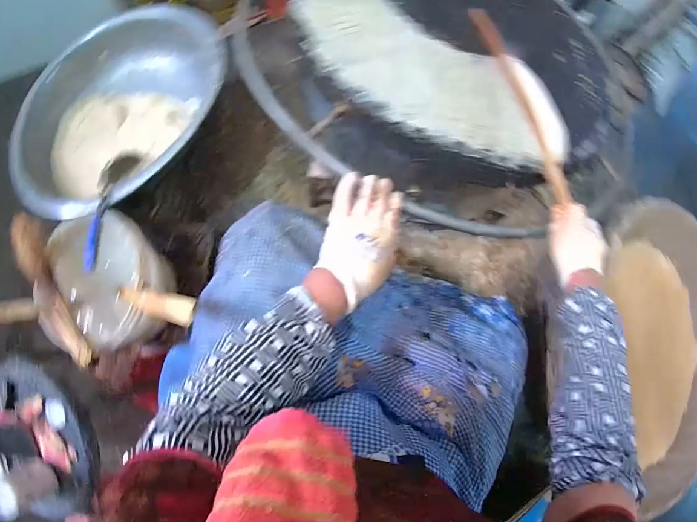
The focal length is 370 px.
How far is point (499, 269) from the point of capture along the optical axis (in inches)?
40.59

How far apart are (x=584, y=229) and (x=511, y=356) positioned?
255 mm

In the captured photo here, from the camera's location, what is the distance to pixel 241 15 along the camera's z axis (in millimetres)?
549

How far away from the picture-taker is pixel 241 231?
53.1 centimetres

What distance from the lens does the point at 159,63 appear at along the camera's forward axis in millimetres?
746

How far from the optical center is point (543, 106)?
1.558 ft

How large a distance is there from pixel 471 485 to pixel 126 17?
1244 mm

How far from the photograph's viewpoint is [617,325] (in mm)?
343

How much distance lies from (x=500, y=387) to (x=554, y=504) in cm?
28.1

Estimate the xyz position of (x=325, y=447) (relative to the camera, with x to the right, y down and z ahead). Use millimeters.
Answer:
(-15, 130, 236)

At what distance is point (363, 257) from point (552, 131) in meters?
0.350

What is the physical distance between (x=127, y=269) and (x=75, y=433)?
308mm

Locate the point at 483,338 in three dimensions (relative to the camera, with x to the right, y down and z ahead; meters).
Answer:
(0.224, 0.124, 0.578)

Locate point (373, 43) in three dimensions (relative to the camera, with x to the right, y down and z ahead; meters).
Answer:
(0.040, -0.344, 0.512)

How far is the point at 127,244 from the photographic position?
579 millimetres

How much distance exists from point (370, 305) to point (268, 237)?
174 mm

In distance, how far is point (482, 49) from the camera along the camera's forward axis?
0.528m

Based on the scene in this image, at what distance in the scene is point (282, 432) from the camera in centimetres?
24.2
